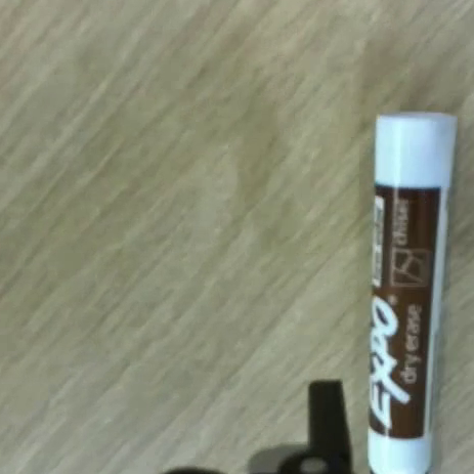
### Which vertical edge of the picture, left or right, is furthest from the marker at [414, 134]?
left

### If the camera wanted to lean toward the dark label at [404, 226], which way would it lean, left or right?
right

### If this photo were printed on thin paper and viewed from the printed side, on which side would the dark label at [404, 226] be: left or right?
right

